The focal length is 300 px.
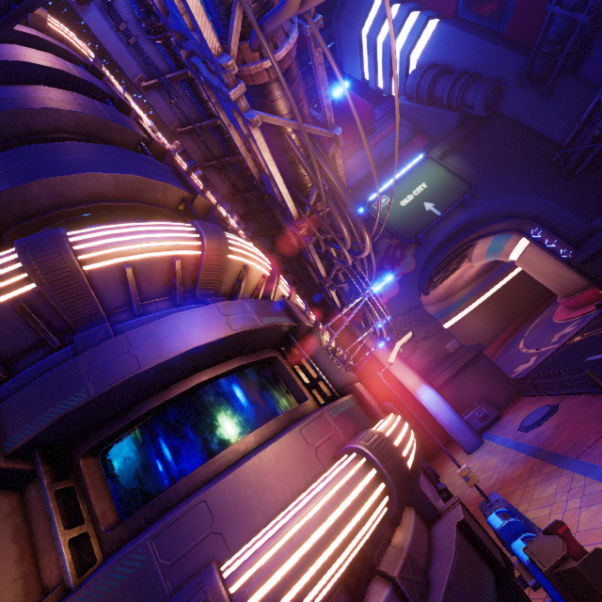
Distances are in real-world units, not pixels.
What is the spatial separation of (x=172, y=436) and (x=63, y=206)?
17.3 ft

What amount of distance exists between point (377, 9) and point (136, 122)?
3700 centimetres

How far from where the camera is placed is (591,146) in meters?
21.1

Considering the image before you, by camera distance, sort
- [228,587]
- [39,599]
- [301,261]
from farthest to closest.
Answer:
[301,261] → [39,599] → [228,587]

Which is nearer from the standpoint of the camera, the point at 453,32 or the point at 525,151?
the point at 525,151

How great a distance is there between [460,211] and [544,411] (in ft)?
56.5

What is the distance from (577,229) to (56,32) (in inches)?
1334

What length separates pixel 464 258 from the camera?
33000 millimetres

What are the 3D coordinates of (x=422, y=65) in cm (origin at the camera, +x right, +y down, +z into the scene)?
(1238, -2395, 3059)

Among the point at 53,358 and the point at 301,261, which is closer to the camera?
the point at 53,358

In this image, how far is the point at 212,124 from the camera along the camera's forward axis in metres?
9.42

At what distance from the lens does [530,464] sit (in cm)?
1141

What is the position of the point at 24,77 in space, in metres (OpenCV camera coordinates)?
(-8.00, -6.48, 8.73)

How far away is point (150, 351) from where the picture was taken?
4102 mm

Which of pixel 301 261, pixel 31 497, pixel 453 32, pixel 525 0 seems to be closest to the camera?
pixel 31 497

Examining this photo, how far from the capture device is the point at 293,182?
9141mm

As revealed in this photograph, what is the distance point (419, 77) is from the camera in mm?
27609

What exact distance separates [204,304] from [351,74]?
47.4 meters

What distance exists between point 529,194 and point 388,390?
19692mm

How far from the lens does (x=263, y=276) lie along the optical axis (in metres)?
7.05

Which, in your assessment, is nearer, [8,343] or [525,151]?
[8,343]

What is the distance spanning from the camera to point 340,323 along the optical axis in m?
27.4

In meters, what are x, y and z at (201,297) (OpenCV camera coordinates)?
(-1.84, -0.06, 5.59)
